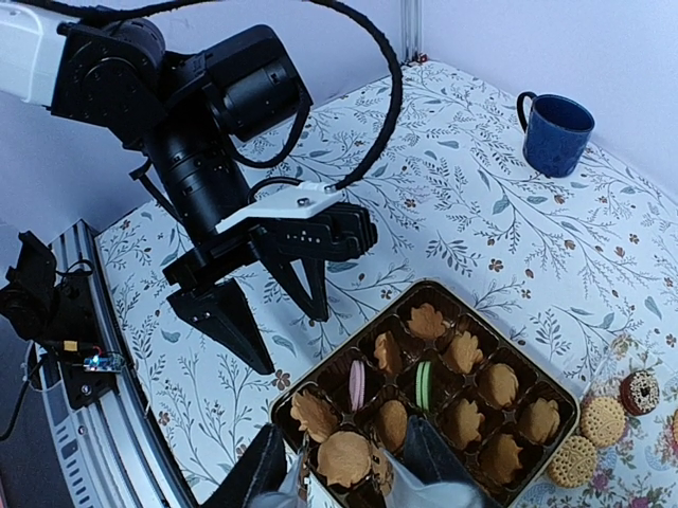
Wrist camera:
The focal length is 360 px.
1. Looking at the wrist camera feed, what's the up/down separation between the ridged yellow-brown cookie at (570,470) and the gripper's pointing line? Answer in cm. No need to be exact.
down 17
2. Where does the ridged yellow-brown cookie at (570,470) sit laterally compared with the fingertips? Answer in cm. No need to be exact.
right 19
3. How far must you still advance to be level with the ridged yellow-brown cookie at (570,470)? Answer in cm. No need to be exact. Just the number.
6
